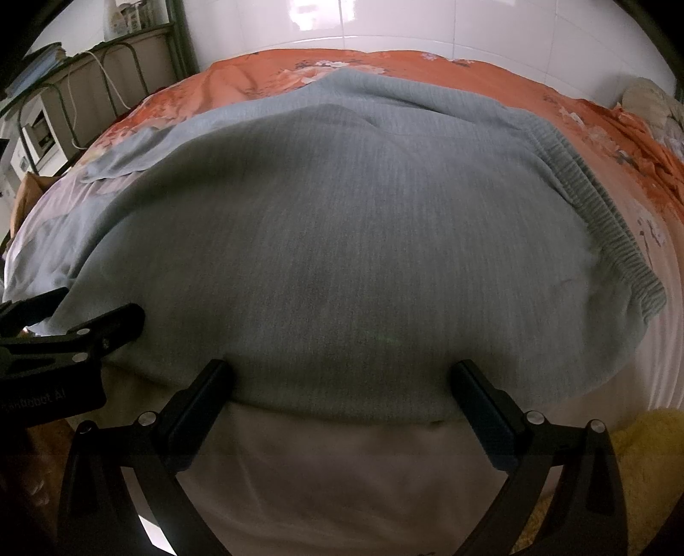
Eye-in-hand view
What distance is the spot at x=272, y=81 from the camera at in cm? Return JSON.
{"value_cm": 39.9}
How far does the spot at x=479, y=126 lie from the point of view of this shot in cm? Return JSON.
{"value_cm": 17.1}
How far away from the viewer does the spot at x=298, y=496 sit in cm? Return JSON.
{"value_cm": 7.6}
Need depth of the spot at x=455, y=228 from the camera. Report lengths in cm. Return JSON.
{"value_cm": 13.0}
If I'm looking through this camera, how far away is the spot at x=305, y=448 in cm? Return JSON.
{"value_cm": 8.6}
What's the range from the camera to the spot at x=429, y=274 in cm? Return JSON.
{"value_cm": 11.7}
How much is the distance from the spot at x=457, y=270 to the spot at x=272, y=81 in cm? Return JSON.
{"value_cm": 53.2}
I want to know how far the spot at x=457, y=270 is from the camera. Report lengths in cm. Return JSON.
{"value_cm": 11.7}
